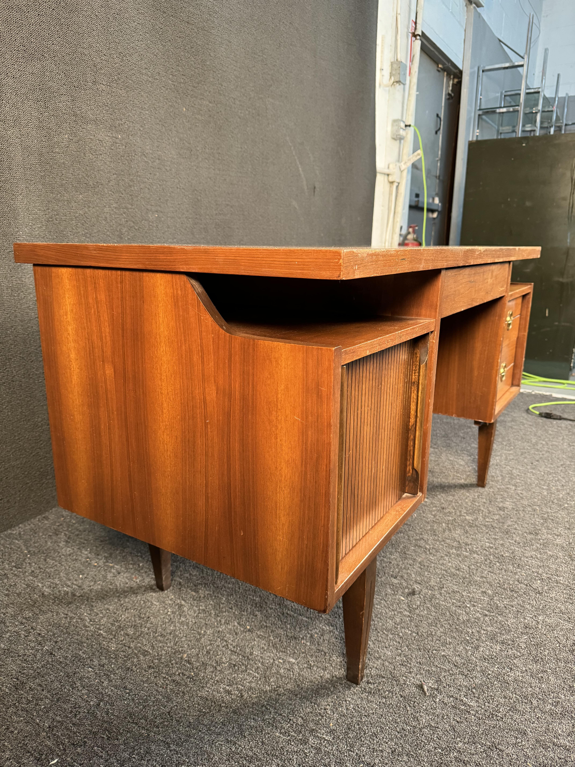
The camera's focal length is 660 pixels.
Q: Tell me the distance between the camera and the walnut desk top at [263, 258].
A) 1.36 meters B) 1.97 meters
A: A
